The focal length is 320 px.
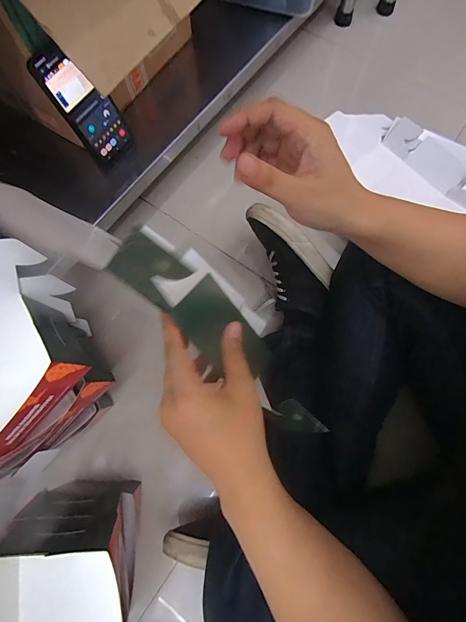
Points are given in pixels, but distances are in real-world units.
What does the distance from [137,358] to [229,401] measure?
0.369 metres

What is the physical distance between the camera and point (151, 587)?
0.483 metres

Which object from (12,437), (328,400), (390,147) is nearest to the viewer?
(12,437)

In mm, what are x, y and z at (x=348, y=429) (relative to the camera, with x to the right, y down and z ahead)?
(159, 162, 434)

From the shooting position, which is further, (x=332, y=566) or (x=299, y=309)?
(x=299, y=309)

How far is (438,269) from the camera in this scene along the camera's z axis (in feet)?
1.056

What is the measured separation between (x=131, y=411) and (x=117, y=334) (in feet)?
0.450

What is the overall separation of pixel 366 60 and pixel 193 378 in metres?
1.008

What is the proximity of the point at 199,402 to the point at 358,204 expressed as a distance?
216 millimetres

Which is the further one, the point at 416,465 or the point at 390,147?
the point at 390,147

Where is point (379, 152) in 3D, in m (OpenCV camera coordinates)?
(0.315, -0.341, 0.678)

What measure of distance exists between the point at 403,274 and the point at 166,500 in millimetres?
477

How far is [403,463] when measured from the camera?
0.406 meters

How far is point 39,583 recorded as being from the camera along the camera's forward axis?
409mm

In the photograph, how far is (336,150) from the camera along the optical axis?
26.7cm

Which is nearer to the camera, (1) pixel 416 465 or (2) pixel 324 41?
(1) pixel 416 465

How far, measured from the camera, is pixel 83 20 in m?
0.353

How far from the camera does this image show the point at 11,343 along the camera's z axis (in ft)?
1.592

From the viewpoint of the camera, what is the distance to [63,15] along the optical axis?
1.111 ft

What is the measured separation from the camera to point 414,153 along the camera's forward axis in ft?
2.142

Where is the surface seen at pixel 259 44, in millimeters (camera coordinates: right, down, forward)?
(56, -573, 679)

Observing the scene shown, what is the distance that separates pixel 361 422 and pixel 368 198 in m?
0.299

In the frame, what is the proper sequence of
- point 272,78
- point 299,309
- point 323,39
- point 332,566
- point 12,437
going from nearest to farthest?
point 332,566, point 12,437, point 299,309, point 323,39, point 272,78
